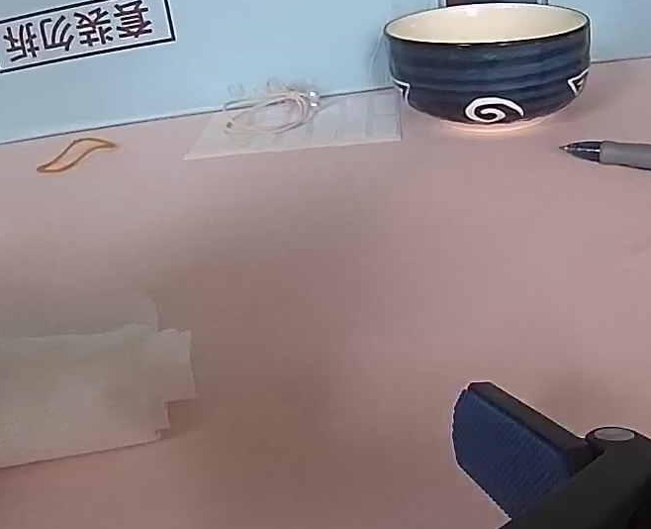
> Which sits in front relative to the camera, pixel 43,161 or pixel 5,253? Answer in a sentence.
Of the two, pixel 43,161 and pixel 5,253, the one nearest the camera is pixel 5,253.
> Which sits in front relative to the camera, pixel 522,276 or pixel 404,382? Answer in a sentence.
Of the two, pixel 522,276 and pixel 404,382, the one nearest the camera is pixel 404,382.
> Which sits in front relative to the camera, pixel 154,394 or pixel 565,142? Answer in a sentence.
Of the two, pixel 154,394 and pixel 565,142, the one nearest the camera is pixel 154,394.
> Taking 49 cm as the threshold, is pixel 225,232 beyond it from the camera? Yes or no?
No.
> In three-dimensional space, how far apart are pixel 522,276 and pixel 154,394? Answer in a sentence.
As the crow flies, pixel 522,276 to pixel 154,394 is 12.9 cm.
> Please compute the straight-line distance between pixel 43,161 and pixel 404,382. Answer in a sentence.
Measured in 3D, the distance from pixel 43,161 to pixel 404,382 is 31.0 cm.
